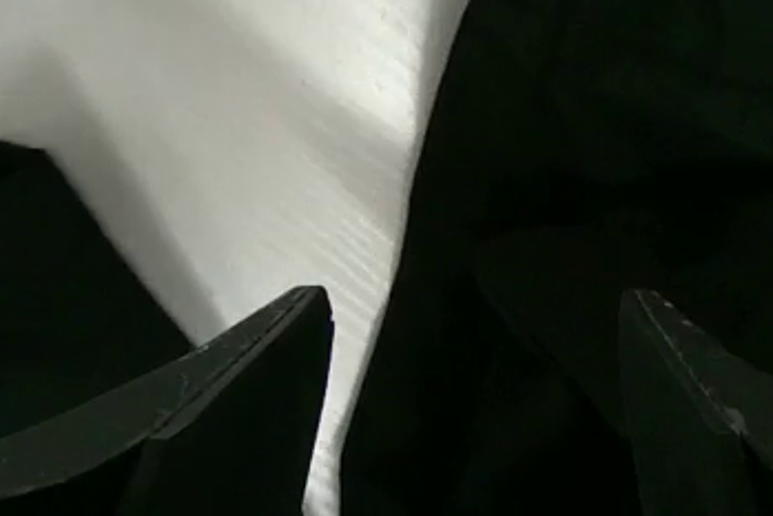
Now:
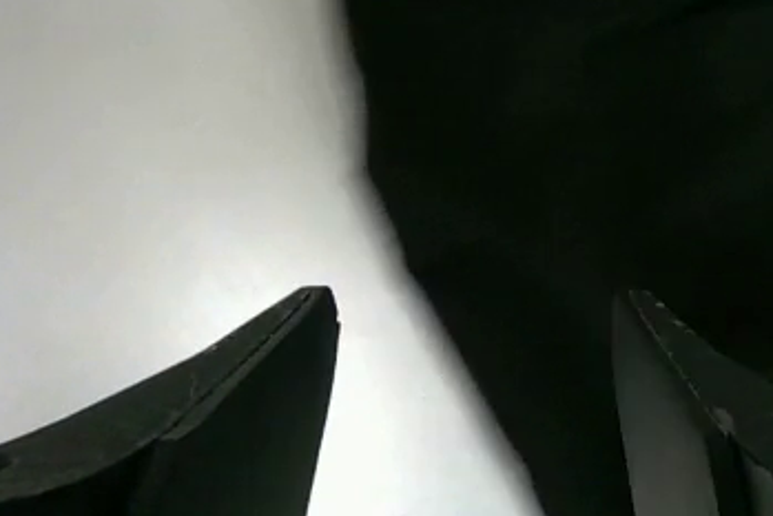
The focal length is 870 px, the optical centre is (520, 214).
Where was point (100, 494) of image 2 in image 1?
on the gripper
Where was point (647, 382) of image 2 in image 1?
on the gripper
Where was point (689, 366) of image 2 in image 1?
on the gripper
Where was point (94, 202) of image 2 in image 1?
out of view
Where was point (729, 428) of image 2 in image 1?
on the gripper
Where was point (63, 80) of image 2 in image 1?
out of view
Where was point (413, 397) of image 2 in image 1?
out of view
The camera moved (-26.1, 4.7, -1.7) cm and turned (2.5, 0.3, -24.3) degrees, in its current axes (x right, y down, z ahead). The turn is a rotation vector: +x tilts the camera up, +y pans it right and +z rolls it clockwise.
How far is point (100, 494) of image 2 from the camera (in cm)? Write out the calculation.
Same point in image 1: it moves with the camera, so can't triangulate
Estimated depth ~ 6.5 cm
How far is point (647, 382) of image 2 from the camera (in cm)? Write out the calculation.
Same point in image 1: it moves with the camera, so can't triangulate
Estimated depth ~ 12.1 cm
